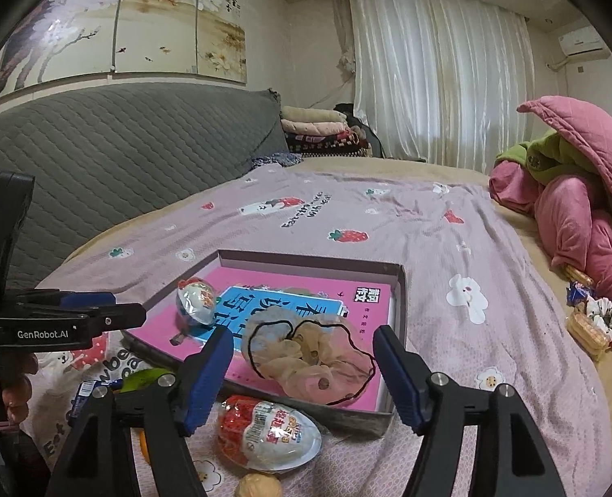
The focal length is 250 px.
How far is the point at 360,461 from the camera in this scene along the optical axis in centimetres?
12.6

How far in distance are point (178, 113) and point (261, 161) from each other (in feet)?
1.98

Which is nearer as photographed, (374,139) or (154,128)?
(154,128)

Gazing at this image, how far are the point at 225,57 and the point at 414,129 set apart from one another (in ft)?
6.43

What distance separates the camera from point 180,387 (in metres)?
0.07

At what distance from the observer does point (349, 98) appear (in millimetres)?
2387

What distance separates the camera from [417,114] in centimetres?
218.7

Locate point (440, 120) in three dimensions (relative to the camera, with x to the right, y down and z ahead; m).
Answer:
(1.422, -1.384, 2.118)

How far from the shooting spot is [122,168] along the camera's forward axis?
2.224 ft

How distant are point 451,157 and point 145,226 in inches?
107.92

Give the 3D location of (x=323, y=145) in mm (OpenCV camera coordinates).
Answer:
(137, -821, 1854)

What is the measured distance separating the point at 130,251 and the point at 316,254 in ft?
1.43

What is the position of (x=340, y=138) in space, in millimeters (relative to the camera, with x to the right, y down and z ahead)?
(268, -867, 1808)

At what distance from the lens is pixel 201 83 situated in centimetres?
123.5

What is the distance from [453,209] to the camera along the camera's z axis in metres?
0.58

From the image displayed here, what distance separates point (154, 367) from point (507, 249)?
581mm

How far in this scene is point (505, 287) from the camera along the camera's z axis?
11.29 inches

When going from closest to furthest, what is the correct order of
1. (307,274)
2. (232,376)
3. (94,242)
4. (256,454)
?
(256,454) < (232,376) < (307,274) < (94,242)

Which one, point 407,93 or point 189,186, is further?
point 407,93

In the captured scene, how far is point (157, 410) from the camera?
5.5 cm

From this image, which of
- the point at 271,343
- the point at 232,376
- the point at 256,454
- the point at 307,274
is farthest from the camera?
the point at 307,274

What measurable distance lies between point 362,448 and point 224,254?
0.36 m

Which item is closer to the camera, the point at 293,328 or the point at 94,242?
the point at 293,328
